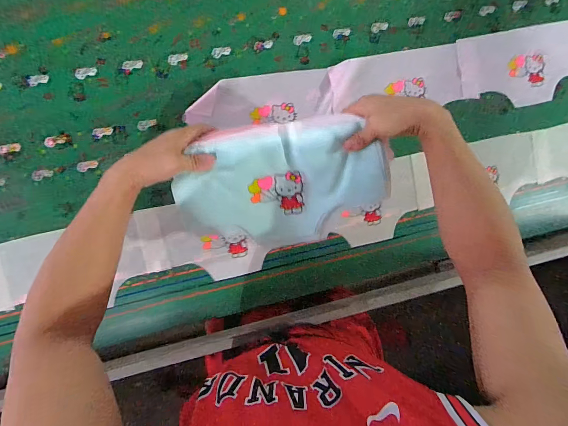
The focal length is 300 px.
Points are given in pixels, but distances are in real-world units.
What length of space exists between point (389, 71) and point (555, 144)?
39.2 centimetres

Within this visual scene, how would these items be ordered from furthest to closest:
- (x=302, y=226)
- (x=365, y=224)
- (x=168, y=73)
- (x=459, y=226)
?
1. (x=365, y=224)
2. (x=168, y=73)
3. (x=302, y=226)
4. (x=459, y=226)

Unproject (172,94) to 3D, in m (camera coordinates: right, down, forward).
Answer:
(-0.199, -0.211, 0.541)

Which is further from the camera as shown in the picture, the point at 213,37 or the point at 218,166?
the point at 213,37

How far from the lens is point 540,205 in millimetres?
691

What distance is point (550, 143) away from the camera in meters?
0.632

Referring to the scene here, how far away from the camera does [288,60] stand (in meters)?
0.564

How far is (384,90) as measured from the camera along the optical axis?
58.9cm

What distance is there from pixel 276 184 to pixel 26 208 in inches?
17.28

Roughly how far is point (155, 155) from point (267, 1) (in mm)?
364

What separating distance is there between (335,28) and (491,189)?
0.404 m

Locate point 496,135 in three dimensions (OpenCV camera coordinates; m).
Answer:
(0.449, -0.164, 0.644)

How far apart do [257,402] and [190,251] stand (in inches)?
12.20

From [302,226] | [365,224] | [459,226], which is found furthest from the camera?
[365,224]

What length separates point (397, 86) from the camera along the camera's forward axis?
589mm

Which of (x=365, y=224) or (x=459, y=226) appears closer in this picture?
(x=459, y=226)

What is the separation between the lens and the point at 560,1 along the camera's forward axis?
0.619m

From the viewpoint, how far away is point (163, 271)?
56.0 centimetres

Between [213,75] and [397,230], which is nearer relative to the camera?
[213,75]

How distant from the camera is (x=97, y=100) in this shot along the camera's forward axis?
523 mm

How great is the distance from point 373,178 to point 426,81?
301mm

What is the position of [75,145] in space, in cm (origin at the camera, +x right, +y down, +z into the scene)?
(-36.1, -11.7, 52.7)

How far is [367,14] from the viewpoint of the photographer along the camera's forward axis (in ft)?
1.886
